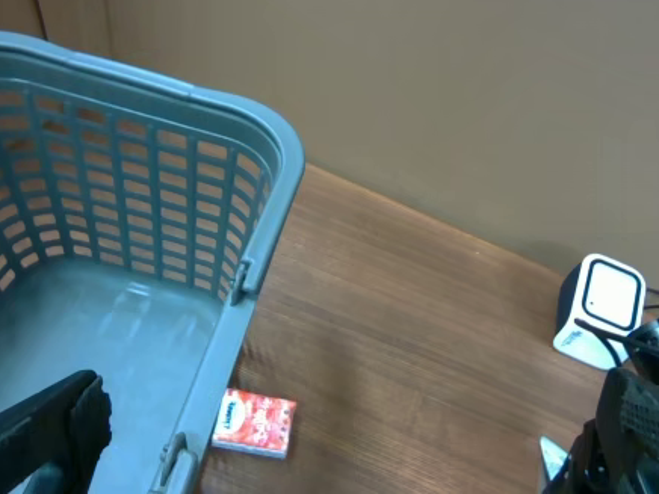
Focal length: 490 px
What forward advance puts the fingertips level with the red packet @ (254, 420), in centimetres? Around 27.1 centimetres to go.
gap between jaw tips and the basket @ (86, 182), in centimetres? About 43.9 centimetres from the basket @ (86, 182).
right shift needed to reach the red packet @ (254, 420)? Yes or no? no
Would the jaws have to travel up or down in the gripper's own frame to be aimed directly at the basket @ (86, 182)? The gripper should go down.
